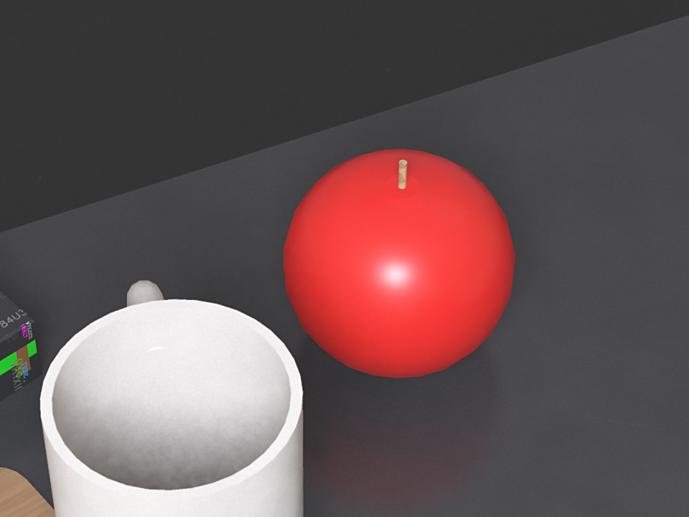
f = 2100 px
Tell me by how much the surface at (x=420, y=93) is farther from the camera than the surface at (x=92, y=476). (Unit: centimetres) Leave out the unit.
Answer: 134.9
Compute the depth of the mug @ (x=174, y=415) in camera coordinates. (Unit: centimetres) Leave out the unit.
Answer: 61.2
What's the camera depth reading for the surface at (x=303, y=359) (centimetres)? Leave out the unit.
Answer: 70.4
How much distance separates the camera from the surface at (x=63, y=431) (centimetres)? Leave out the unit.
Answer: 57.7
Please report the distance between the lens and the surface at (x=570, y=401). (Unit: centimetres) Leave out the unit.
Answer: 69.2
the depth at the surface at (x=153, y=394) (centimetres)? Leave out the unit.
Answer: 60.4
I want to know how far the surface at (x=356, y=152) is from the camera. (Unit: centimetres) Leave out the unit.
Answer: 77.4
